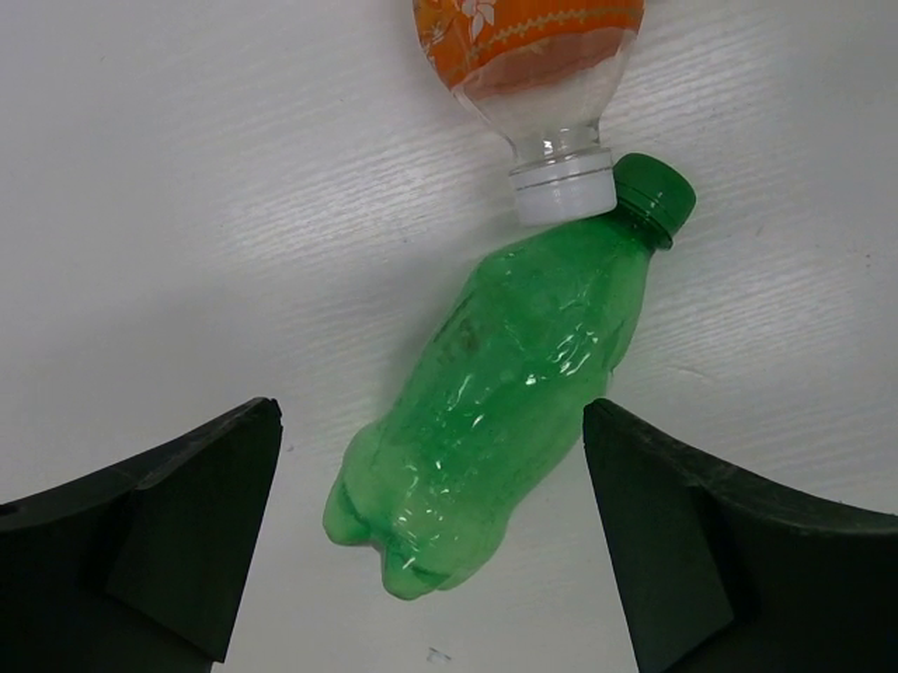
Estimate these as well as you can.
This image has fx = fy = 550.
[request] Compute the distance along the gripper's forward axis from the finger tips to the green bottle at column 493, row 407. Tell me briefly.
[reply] Looks like 0.7 cm.
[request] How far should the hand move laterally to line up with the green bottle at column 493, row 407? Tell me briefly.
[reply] Close to 1.8 cm to the right.
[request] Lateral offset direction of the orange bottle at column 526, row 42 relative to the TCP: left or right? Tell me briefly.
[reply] Right.
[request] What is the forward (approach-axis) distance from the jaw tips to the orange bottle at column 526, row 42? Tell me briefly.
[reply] Approximately 6.3 cm.
